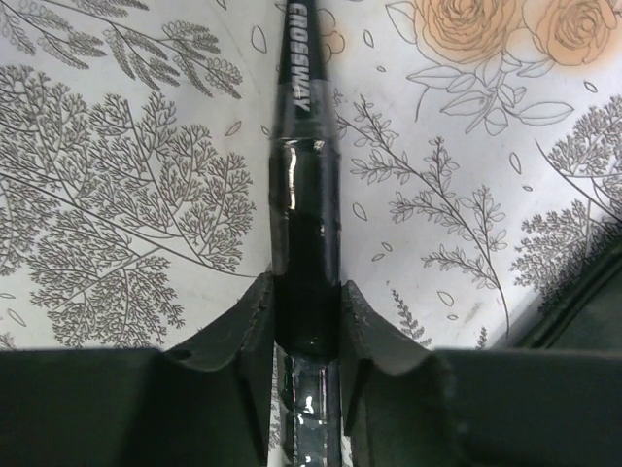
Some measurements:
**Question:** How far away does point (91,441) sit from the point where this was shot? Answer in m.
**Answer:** 0.029 m

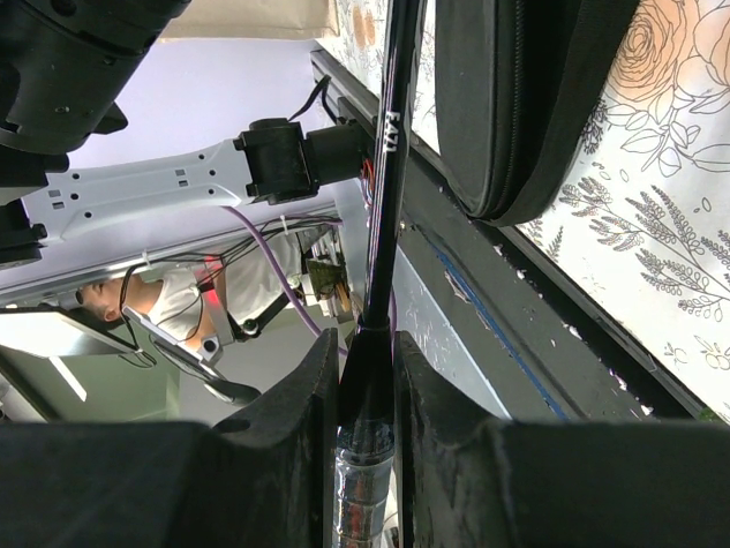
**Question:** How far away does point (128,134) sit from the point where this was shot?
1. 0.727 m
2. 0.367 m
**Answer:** 1

